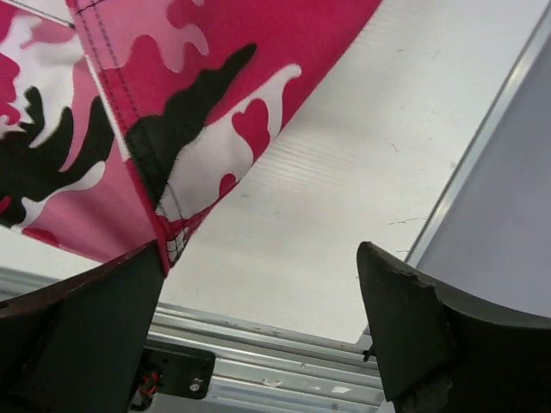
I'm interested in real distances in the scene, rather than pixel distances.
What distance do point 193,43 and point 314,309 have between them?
24.6 cm

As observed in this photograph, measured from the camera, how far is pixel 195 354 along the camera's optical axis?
13.83 inches

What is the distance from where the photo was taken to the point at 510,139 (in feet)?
0.823

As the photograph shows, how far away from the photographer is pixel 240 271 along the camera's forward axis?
0.303 m

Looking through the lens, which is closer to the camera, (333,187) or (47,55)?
(47,55)

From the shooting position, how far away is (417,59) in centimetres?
22.2

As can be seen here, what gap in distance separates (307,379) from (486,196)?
0.259 m

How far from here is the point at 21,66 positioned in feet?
0.662

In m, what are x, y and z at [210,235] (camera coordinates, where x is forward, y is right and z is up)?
(0.285, -0.055, -0.020)

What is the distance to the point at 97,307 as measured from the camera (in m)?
0.092

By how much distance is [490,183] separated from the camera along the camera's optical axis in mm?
265

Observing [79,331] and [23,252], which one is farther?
[23,252]

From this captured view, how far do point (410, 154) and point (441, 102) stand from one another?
1.60 inches

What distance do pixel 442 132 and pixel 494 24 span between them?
7.2 cm

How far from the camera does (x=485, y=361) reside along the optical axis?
0.060 meters

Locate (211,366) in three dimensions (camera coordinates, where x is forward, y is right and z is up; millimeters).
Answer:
(355, -68, -164)

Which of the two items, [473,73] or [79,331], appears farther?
[473,73]

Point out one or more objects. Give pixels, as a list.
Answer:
- trousers (173,113)
